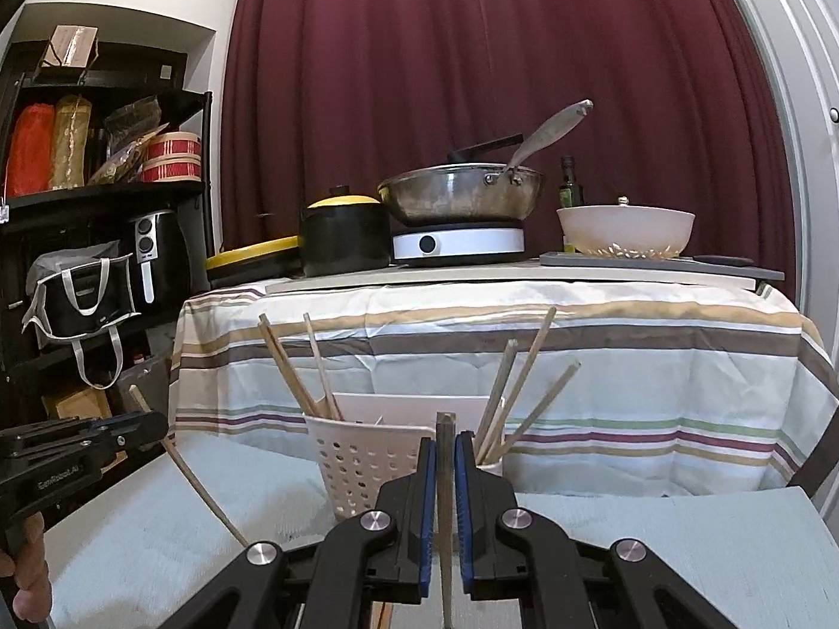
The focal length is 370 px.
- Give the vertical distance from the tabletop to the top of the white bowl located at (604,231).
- 32.7 cm
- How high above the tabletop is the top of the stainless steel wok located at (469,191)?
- 40.6 cm
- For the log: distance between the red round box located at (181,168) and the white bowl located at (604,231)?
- 117.9 cm
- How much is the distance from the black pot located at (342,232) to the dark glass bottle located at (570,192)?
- 52.0 cm
